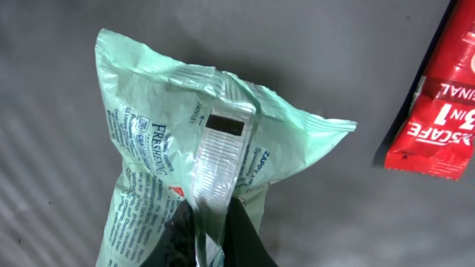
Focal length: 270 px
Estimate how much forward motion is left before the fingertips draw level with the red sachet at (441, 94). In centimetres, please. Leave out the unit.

2.2

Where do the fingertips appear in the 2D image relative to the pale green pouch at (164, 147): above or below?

below

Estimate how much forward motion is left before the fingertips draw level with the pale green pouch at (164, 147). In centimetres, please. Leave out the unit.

0.9

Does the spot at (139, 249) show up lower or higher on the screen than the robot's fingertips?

lower

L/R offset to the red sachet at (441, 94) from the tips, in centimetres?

8.6 right

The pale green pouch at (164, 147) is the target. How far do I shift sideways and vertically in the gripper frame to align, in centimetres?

1.6 left, 2.2 up

